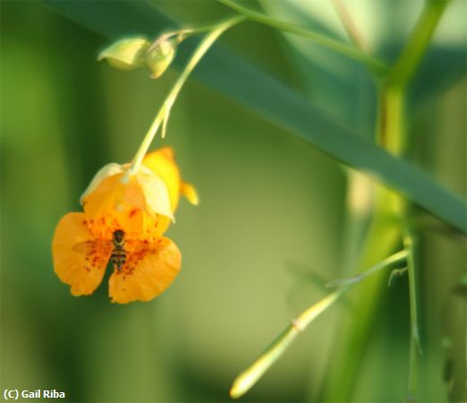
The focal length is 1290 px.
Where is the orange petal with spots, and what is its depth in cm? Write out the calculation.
Position in the image: (79, 254)
Edge pixels: (68, 213), (89, 294)
Span in the image = √((89 - 68)² + (294 - 213)²) = 84 px
Physical span ≈ 1.2 cm
Depth = focal length × physical span / span in the image = 1290 × 1.2 / 84 = 18.4 cm
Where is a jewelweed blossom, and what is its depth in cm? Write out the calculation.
Position in the image: (123, 230)
Edge pixels: (82, 295), (172, 151)
Span in the image = √((172 - 82)² + (295 - 151)²) = 170 px
Physical span ≈ 2.5 cm
Depth = focal length × physical span / span in the image = 1290 × 2.5 / 170 = 19.0 cm
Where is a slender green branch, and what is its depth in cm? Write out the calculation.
Position in the image: (296, 330)
Edge pixels: (230, 390), (403, 250)
Span in the image = √((403 - 230)² + (390 - 250)²) = 223 px
Physical span ≈ 2.9 cm
Depth = focal length × physical span / span in the image = 1290 × 2.9 / 223 = 16.8 cm
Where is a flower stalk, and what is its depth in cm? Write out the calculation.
Position in the image: (178, 88)
Edge pixels: (130, 172), (237, 16)
Span in the image = √((237 - 130)² + (172 - 16)²) = 189 px
Physical span ≈ 2.7 cm
Depth = focal length × physical span / span in the image = 1290 × 2.7 / 189 = 18.4 cm
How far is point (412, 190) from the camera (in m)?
0.187
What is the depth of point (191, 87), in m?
0.283
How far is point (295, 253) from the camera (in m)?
0.287
